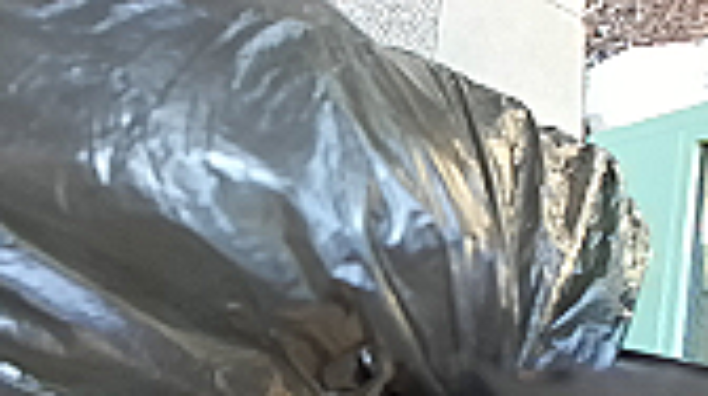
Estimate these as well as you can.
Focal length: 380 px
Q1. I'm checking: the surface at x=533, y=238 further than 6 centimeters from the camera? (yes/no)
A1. Yes.

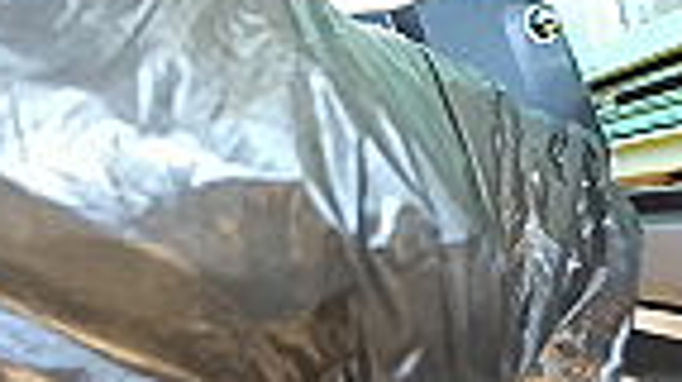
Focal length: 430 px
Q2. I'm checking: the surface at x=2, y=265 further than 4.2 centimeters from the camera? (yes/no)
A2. Yes.

